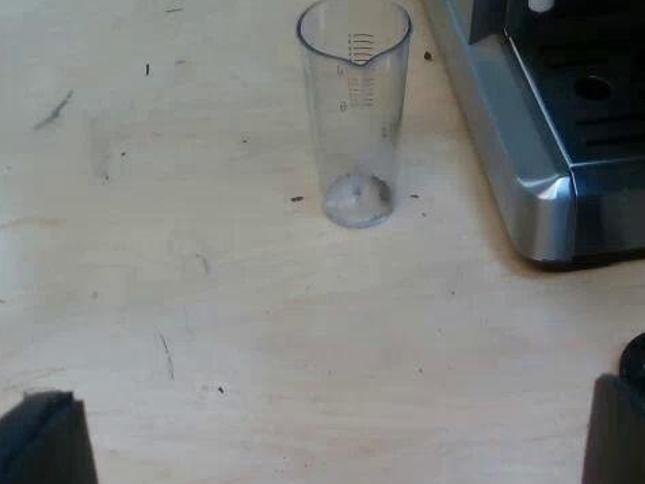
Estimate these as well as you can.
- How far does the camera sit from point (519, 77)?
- 43.3 cm.
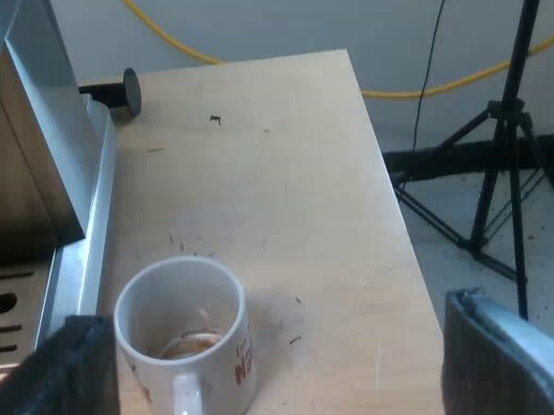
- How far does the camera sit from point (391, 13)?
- 129.9 cm.
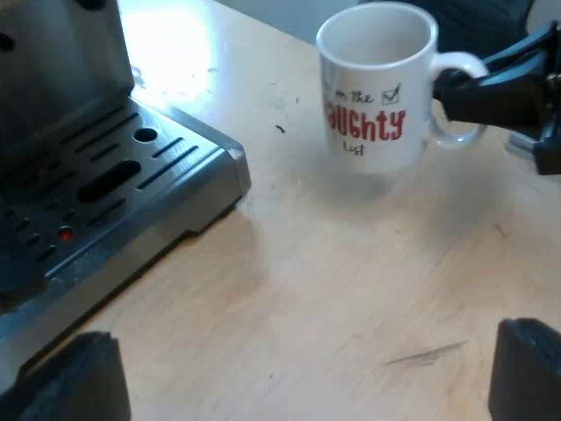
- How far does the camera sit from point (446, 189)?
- 57.0 cm.
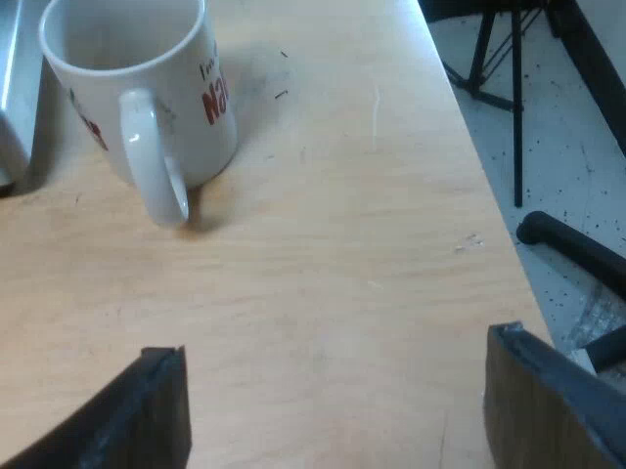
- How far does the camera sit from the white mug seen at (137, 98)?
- 28.3 cm.
